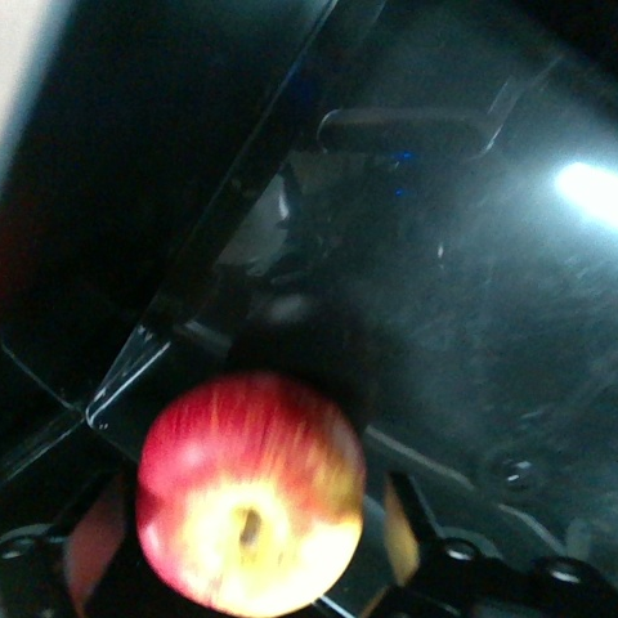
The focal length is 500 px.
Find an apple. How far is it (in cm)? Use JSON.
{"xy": [252, 470], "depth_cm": 14.1}
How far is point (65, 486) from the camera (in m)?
0.197
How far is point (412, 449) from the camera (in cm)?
19.0
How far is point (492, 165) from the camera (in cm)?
15.1
